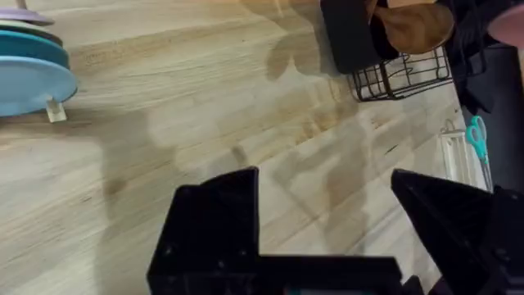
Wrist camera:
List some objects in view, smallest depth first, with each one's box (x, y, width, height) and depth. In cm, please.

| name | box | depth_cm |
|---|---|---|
| blue plate | [0, 30, 69, 39] | 23.3 |
| purple plate | [0, 8, 54, 17] | 24.1 |
| blue plate | [0, 57, 77, 59] | 27.1 |
| wooden spoon | [374, 3, 80, 51] | 38.3 |
| teal scissors | [466, 116, 27, 76] | 74.4 |

